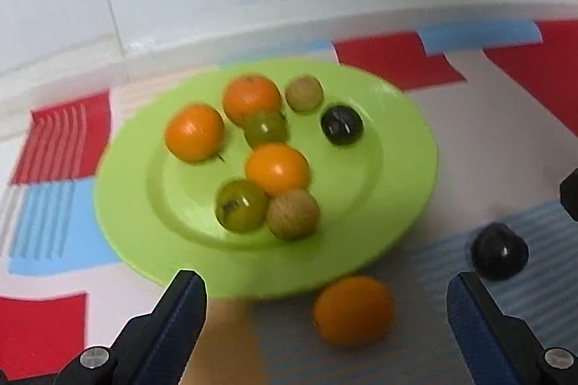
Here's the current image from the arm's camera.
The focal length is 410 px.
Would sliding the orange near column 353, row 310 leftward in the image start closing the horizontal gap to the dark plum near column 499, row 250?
No.
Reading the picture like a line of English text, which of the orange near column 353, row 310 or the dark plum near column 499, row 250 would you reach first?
The orange.
